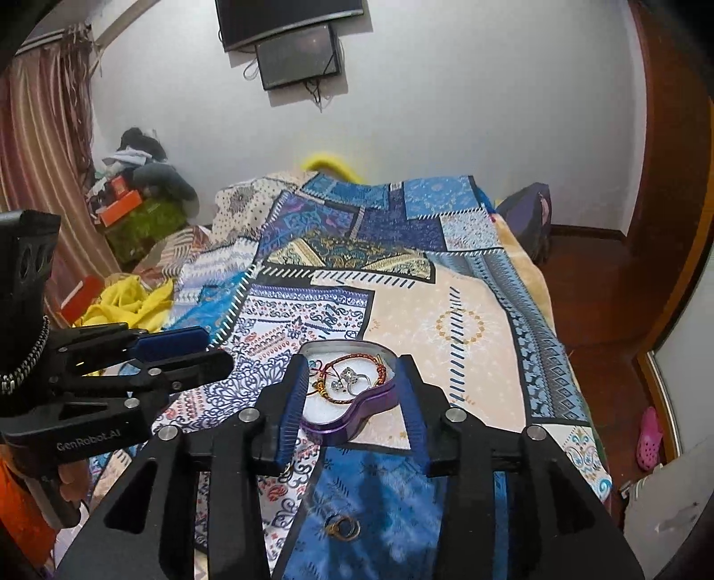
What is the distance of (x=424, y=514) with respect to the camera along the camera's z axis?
137mm

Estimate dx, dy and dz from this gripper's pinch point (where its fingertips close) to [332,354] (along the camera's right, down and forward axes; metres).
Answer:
(-0.016, 0.020, 0.129)

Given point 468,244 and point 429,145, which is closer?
point 468,244

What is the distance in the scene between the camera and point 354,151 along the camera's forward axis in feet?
4.232

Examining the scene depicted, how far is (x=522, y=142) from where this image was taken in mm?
1067

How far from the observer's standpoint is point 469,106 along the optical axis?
3.341 ft

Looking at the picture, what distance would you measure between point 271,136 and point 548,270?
1.647 meters

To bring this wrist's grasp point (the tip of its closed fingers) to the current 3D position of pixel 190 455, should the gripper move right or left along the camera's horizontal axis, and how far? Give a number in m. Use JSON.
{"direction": "left", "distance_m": 0.047}

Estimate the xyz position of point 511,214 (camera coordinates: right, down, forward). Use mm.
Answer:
(819, -404, 1169)

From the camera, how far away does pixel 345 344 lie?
0.849ft

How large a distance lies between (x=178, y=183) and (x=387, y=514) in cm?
187.6

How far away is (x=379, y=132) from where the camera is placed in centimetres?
120.4

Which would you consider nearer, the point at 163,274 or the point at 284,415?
the point at 284,415

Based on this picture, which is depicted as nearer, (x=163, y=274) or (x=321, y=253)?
(x=321, y=253)

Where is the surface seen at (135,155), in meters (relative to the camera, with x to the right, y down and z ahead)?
(-1.322, -0.872, 1.169)

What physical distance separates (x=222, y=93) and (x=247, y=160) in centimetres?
45.2

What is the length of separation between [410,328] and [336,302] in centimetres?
9.4

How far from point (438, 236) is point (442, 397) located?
21.63 inches

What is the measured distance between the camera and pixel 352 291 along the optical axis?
341 millimetres

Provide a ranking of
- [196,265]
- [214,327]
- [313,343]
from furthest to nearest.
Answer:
[196,265]
[214,327]
[313,343]

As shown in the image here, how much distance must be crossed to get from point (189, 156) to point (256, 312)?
63.92 inches

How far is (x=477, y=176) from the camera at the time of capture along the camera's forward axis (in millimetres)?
1256

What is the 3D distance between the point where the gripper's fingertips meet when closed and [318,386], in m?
0.115

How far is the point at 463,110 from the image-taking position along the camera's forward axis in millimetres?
1041

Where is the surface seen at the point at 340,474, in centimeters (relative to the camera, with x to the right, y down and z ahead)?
(-0.6, 13.7, 17.9)

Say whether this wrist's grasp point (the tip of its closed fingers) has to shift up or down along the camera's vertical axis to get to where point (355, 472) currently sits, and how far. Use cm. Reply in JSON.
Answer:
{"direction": "down", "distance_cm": 9.7}

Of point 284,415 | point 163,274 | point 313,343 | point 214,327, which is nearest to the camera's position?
point 284,415
